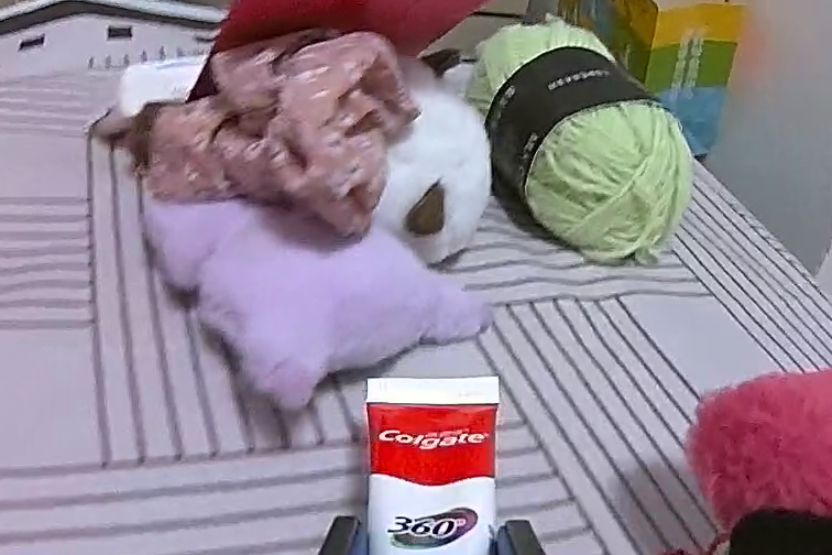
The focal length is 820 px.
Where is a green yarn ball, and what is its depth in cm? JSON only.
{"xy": [581, 153], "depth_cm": 31.3}
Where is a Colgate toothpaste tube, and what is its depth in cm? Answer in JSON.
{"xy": [433, 550], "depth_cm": 15.7}
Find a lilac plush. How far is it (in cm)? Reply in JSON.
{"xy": [306, 296], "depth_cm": 21.7}
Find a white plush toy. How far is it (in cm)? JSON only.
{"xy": [427, 164], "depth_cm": 27.4}
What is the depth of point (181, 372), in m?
0.238
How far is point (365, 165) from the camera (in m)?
0.216
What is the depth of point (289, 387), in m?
0.199
